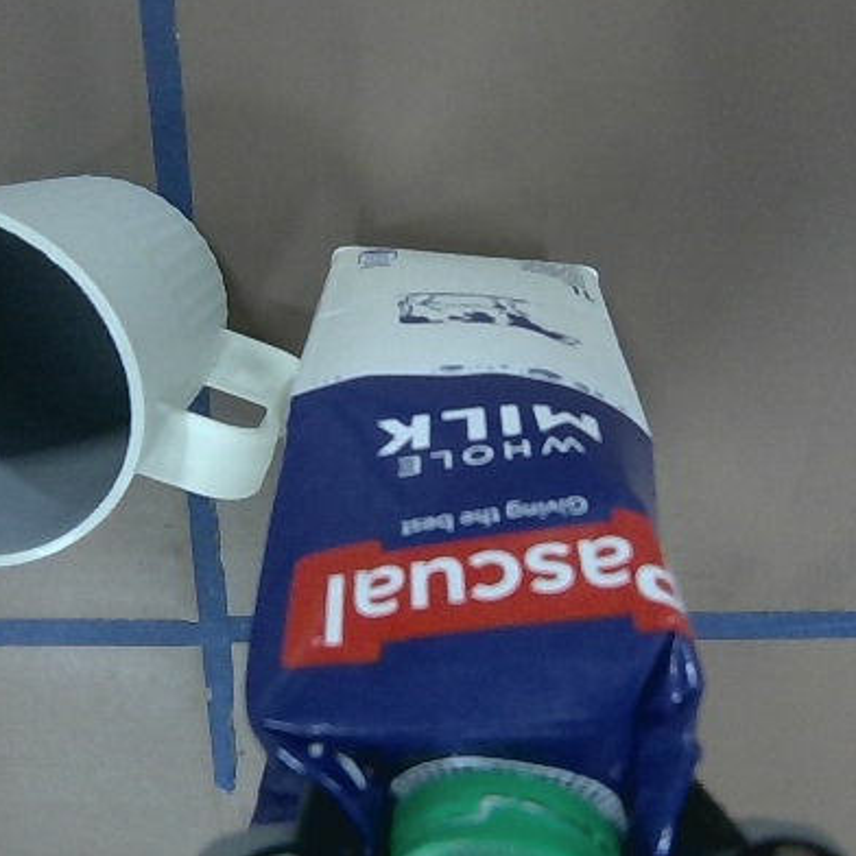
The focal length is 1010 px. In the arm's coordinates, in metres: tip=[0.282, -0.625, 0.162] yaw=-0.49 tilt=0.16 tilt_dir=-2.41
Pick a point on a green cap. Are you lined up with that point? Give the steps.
Green cap: pixel (503, 846)
Spot straight below the gripper: (480, 472)
Offset right in the picture ≈ 0.001 m
Offset up in the picture ≈ 0.014 m, after correcting for the viewing angle (in raw pixels, the point is below the landing spot)
Picture right, in the arm's axes = (cos(yaw), sin(yaw)) = (cos(-0.49), sin(-0.49)) = (0.882, -0.471)
Picture up, in the arm's axes = (-sin(yaw), cos(yaw)) = (0.471, 0.882)
Move = offset right × picture right + offset up × picture up = 0.001 × (0.882, -0.471) + 0.014 × (0.471, 0.882) = (0.007, 0.012) m
Target = tip + move = (0.282, -0.625) + (0.007, 0.012) = (0.289, -0.613) m
Length of the move = √(0.007² + 0.012²) = 0.014 m
Lined up (within 0.02 m)? 0.014 < 0.02, so yes
